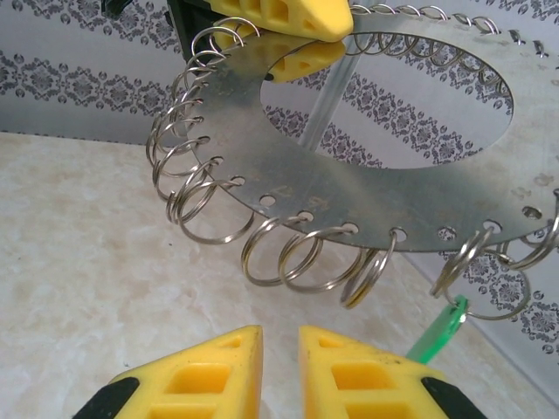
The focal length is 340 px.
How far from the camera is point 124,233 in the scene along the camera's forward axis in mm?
453

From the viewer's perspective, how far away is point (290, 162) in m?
0.10

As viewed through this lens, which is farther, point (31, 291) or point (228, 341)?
point (31, 291)

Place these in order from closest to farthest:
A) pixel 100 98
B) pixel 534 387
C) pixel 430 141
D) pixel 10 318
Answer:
pixel 10 318
pixel 534 387
pixel 100 98
pixel 430 141

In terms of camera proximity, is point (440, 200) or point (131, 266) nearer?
point (440, 200)

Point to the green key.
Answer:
(439, 330)

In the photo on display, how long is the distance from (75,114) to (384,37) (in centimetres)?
63.7

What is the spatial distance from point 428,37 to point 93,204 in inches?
18.37

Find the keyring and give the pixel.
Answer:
(349,196)

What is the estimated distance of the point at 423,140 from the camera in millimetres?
694

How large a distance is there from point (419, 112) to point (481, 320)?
0.41m

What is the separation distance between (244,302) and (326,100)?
0.62 metres

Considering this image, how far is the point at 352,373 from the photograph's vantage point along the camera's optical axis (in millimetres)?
71

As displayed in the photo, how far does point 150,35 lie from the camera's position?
0.60 meters

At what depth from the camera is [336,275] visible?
0.55 meters

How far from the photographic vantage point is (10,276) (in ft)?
1.14

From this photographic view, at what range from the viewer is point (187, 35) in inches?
7.20

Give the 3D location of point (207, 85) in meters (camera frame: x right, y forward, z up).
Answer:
(-0.027, 0.129, 0.048)

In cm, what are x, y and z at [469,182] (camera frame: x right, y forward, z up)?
(5.0, 9.0, 0.8)
